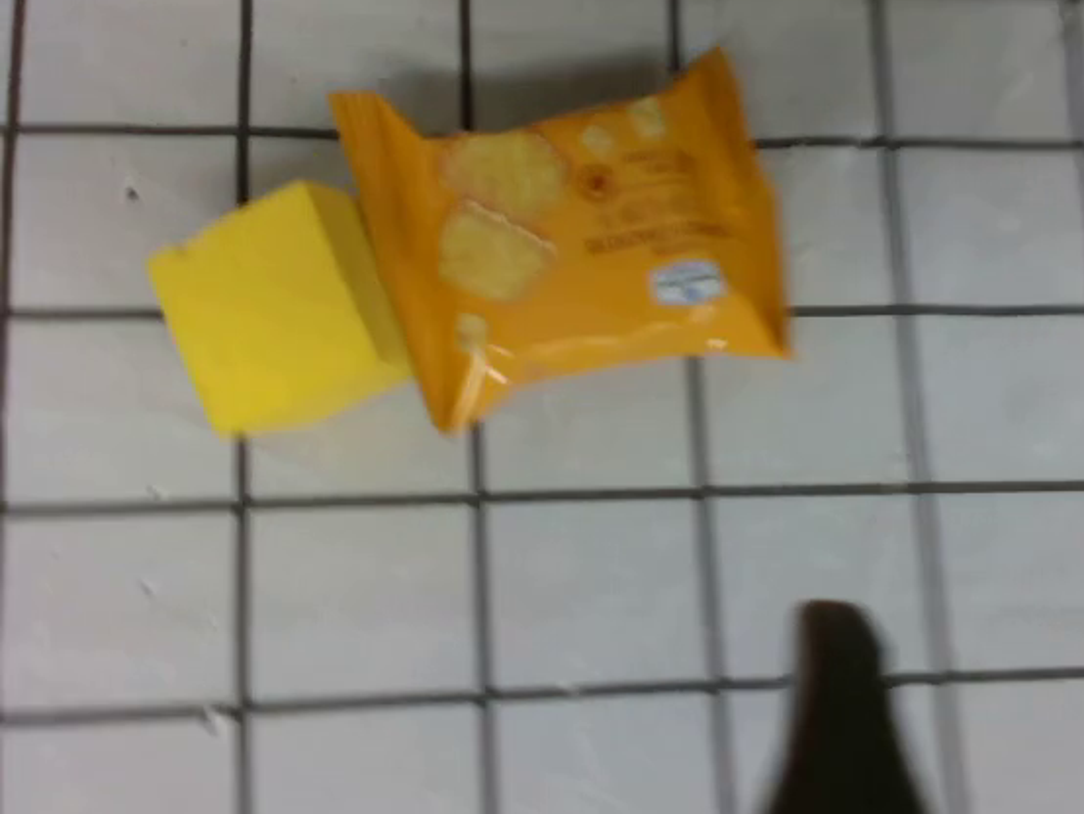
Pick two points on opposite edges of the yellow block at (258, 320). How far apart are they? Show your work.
Actual size ≈ 3.9 cm
Opposite edges: (181, 354), (374, 272)
Size in the image = √((374 − 181)² + (354 − 272)²) = 210 px
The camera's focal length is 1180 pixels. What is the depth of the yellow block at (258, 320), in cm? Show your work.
Distance from the camera = focal length × actual size ÷ size in the image = 1180 × 3.9 ÷ 210 = 21.9 cm
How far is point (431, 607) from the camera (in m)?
0.250
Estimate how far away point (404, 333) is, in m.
0.230
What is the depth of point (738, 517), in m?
0.260
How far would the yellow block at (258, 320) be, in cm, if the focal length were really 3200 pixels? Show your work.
Distance from the camera = focal length × actual size ÷ size in the image = 3200 × 3.9 ÷ 210 = 59.4 cm
